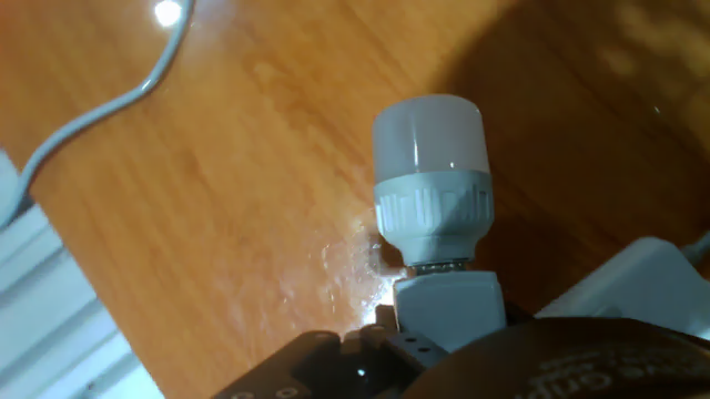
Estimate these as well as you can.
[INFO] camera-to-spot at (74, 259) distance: 35 centimeters
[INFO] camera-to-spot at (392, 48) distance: 33 centimeters
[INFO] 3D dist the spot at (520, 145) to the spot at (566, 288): 10 centimeters
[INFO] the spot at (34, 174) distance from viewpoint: 35 centimeters
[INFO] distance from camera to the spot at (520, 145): 32 centimeters
